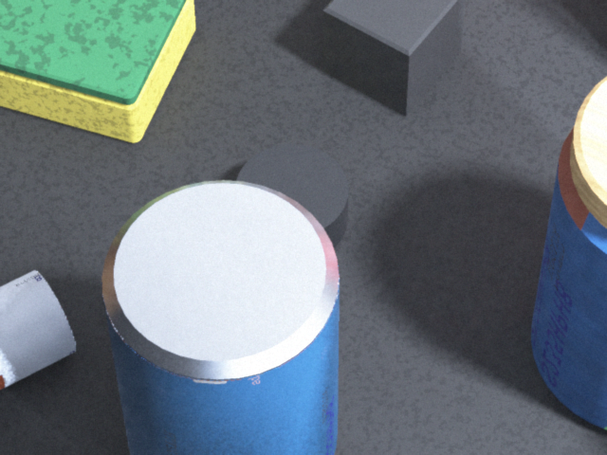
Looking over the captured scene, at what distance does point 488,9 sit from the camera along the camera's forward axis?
32.30 inches

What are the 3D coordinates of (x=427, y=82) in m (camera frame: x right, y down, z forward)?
(0.049, -0.057, 0.790)

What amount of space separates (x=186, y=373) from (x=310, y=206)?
0.509ft

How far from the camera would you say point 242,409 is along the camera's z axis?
61.7 centimetres

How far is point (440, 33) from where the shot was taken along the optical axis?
774mm

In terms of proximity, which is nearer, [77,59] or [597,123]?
[597,123]

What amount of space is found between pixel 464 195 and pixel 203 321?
0.190 m

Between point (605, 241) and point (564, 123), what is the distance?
0.170m

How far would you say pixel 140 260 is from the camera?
2.035ft

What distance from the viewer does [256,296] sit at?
61.2cm

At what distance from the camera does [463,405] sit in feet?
2.348

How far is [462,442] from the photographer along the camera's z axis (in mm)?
707

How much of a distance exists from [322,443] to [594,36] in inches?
9.22

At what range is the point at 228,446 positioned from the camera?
636mm

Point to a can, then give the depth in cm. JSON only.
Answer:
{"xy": [225, 324], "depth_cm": 60.7}

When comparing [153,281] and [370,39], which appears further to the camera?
[370,39]

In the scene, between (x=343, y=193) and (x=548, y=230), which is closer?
(x=548, y=230)

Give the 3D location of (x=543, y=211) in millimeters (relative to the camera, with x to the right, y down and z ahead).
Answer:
(92, -6, 763)
